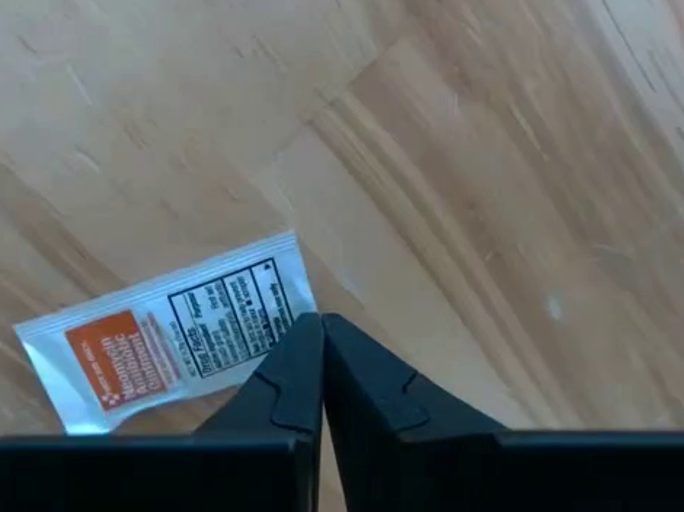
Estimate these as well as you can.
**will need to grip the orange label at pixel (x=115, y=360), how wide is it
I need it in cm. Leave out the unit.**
1.5

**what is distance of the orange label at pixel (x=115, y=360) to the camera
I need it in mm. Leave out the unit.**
103

